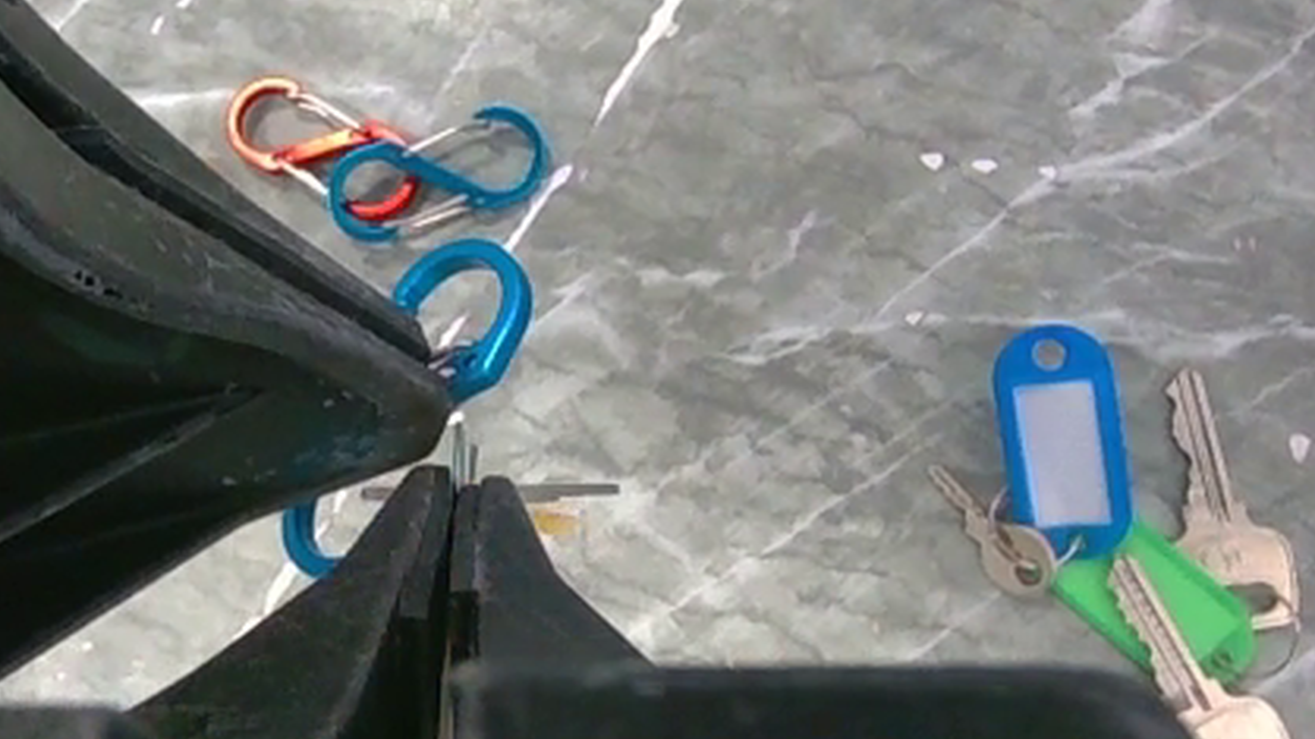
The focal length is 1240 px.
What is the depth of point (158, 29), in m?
0.313
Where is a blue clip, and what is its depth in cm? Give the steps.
Position in the image: (426, 168)
Opposite edges: (331, 210), (546, 141)
Size in the image = sqrt((546 - 331)^2 + (210 - 141)^2) = 226 px
Physical size ≈ 5.2 cm
Depth = focal length * physical size / size in the image = 1240 * 5.2 / 226 = 28.5 cm
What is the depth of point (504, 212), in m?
0.288
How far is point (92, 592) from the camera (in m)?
0.134
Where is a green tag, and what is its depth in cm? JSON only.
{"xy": [1215, 624], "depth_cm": 24.2}
